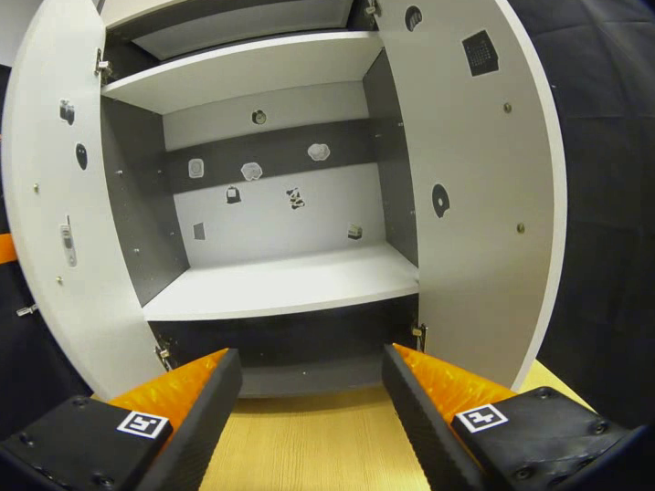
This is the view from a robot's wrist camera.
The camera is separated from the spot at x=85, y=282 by 30.1 cm.
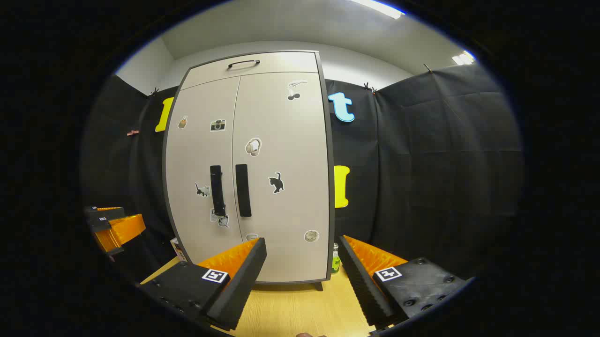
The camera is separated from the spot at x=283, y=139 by 38.6 cm.
